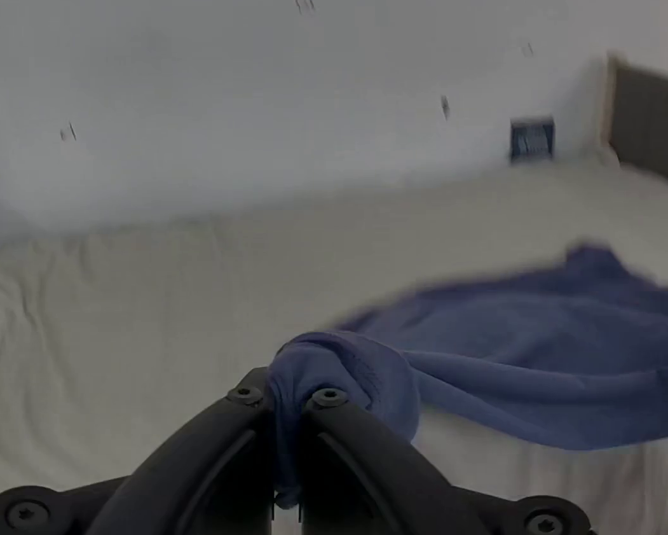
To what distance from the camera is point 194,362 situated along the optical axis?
0.443 m

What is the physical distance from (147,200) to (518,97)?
1056 millimetres

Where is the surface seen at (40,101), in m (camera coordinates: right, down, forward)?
(-0.733, -0.393, 0.633)

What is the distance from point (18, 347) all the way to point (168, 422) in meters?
0.334

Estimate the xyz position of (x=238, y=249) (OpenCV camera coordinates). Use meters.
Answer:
(-0.181, -0.033, 0.668)

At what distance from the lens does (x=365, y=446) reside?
0.076m

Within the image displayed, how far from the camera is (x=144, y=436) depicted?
0.349 m

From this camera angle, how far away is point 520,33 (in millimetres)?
757

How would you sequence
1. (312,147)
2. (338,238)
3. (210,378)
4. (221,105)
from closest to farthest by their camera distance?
(210,378) < (338,238) < (221,105) < (312,147)

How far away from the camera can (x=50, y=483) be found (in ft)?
0.906

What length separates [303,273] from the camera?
1.947 feet

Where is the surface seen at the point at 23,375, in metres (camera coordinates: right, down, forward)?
(-0.453, 0.185, 0.395)

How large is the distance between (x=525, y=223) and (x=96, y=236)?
955mm

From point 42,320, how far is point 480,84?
1.124 metres

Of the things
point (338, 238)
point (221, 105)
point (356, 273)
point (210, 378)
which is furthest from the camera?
point (221, 105)

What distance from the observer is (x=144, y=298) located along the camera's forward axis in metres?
0.553

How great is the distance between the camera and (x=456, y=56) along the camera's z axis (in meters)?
0.774

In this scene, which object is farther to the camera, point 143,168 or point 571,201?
point 143,168

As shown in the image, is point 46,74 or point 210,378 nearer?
point 210,378

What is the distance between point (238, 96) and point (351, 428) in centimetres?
81.8

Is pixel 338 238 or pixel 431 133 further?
pixel 431 133

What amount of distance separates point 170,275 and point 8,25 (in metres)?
0.785

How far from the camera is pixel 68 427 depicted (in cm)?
34.2
